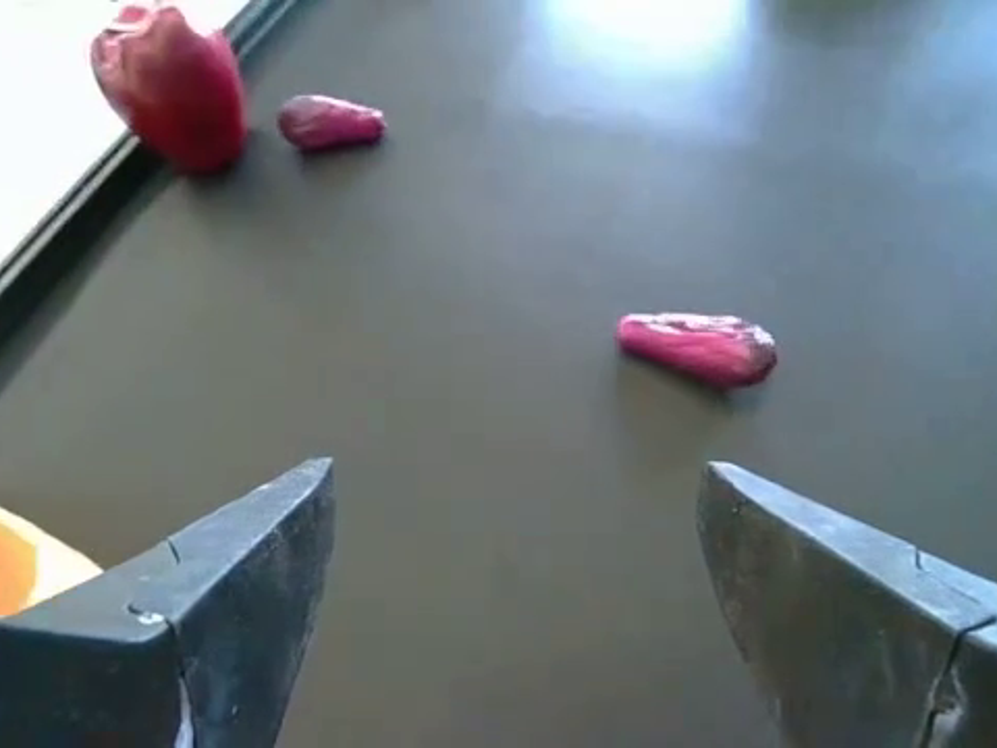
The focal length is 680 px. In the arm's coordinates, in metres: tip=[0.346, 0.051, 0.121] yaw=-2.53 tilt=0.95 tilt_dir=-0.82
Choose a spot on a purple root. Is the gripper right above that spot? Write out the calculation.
Purple root: pixel (696, 345)
Spot straight below the gripper: (570, 663)
Offset right in the image ≈ 0.058 m
Offset up in the image ≈ 0.106 m
Image right, in the arm's axes = (cos(yaw), sin(yaw)) = (cos(-2.53), sin(-2.53)) = (-0.819, -0.574)
Image up, in the arm's axes = (-sin(yaw), cos(yaw)) = (0.574, -0.819)
Move = offset right × image right + offset up × image up = 0.058 × (-0.819, -0.574) + 0.106 × (0.574, -0.819) = (0.013, -0.120) m
New position = tip + move = (0.346, 0.051) + (0.013, -0.120) = (0.359, -0.069) m
Length of the move = √(0.013² + (-0.120)²) = 0.121 m
Lined up (within 0.02 m)? 0.121 ≥ 0.02, so no
